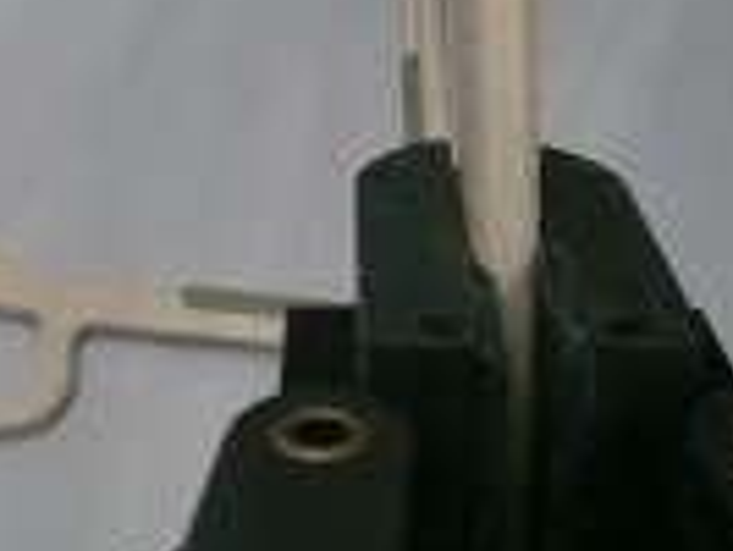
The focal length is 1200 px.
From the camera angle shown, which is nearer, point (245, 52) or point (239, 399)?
point (239, 399)

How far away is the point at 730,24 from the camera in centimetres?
30.2

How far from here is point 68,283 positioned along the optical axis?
9.97 inches

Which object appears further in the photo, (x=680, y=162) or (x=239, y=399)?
(x=680, y=162)

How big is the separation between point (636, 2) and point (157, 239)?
139 millimetres

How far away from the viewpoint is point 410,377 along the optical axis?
0.07 m

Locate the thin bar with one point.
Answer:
(504, 179)

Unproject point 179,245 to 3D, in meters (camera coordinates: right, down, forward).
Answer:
(-0.041, -0.007, 0.263)

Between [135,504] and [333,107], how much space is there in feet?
0.35

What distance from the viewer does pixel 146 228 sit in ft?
0.87

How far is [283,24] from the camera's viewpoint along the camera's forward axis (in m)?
0.30

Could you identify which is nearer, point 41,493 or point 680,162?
point 41,493

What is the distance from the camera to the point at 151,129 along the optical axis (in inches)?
11.11

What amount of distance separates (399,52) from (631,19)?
60 millimetres

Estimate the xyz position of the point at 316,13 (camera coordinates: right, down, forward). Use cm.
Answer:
(-1.3, -6.8, 30.4)

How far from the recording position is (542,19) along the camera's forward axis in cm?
30.3

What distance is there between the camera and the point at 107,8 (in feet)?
1.00
